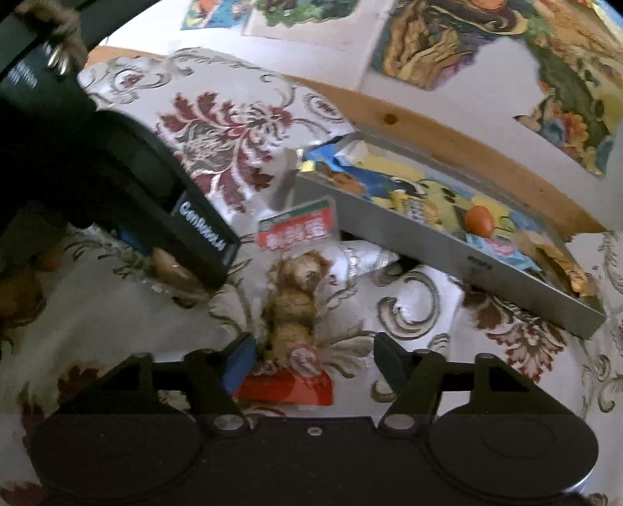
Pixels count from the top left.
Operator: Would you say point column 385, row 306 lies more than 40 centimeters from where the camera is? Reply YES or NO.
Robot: NO
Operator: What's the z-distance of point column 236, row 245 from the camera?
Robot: 12.7 centimeters
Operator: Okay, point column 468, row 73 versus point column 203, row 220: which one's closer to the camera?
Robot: point column 203, row 220
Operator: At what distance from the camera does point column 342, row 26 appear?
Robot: 43.8 centimeters
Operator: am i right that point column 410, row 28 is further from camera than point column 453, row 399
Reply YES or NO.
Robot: YES
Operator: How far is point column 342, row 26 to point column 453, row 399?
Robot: 64.2 centimeters
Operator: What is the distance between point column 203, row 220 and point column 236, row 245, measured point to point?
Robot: 2.8 centimeters
